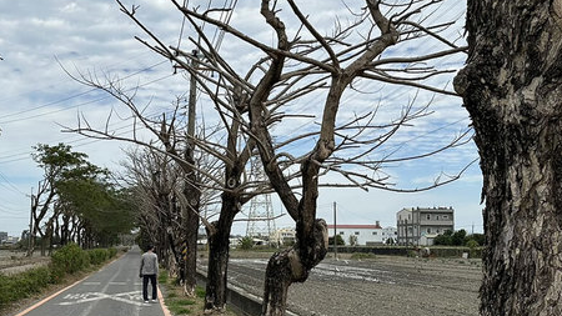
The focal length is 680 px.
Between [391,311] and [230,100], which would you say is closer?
[230,100]

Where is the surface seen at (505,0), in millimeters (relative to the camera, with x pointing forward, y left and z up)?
(3192, -1035, 725)

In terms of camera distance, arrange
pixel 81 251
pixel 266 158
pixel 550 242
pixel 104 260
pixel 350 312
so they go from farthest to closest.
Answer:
pixel 104 260 → pixel 81 251 → pixel 350 312 → pixel 266 158 → pixel 550 242

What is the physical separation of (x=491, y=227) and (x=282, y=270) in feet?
19.0

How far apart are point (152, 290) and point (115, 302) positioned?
4.04ft

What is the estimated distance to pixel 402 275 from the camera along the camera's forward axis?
43632mm

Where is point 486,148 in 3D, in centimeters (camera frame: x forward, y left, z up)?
(324, -97, 5)

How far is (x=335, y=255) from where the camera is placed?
3047 inches

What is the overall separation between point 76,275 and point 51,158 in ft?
67.6

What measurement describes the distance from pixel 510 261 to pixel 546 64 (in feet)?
2.86

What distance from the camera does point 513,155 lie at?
306 cm

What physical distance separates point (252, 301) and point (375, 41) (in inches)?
385

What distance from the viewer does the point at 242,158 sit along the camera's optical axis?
13.1 metres

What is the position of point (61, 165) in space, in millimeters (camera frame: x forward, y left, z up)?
(52128, 17065, -598)

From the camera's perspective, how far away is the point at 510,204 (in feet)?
10.0

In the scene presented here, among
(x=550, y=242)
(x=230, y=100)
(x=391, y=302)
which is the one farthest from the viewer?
(x=391, y=302)

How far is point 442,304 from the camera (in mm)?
22436

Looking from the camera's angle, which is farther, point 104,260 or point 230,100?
point 104,260

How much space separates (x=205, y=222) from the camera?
633 inches

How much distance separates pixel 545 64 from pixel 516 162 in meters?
0.44

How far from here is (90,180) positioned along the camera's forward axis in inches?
2250

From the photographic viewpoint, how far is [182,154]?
19978 mm

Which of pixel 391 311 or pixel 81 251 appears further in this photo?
pixel 81 251
